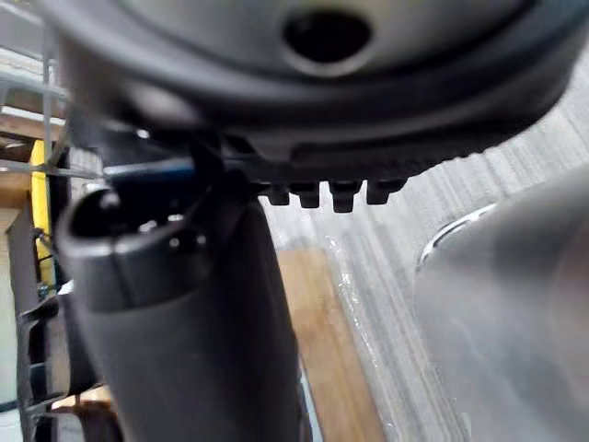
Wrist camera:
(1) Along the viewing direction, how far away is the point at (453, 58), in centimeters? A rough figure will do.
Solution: 5 cm, roughly.
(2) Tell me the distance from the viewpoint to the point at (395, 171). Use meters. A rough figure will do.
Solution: It's roughly 0.08 m from the lens.
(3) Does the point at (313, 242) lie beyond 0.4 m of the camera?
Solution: yes
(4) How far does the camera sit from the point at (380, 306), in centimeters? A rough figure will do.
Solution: Around 69 cm.
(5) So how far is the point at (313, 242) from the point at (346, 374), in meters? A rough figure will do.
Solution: Approximately 0.34 m.
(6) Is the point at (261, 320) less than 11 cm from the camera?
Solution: yes
